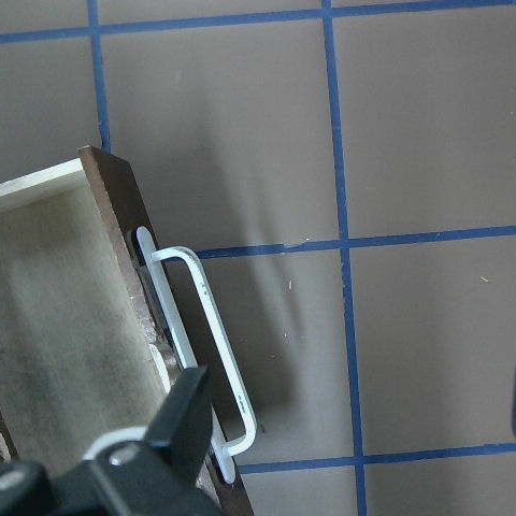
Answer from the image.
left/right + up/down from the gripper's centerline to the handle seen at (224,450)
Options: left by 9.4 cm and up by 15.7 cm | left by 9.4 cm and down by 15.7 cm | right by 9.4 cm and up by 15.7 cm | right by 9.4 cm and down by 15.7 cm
left by 9.4 cm and down by 15.7 cm
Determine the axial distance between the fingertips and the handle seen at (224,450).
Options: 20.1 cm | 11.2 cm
20.1 cm
